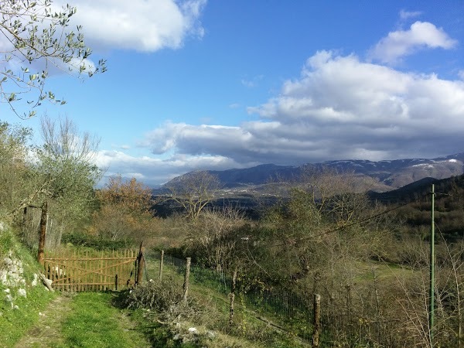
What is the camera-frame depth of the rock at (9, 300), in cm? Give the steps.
Edges: (8, 294), (11, 309)
Actual span parallel to the image plane ≈ 36.8 cm
Apparent span = √((11 - 8)² + (309 - 294)²) = 15 px
Focal length ≈ 350 px
Depth = focal length · actual span / apparent span = 350 · 36.8 / 15 = 858.7 cm
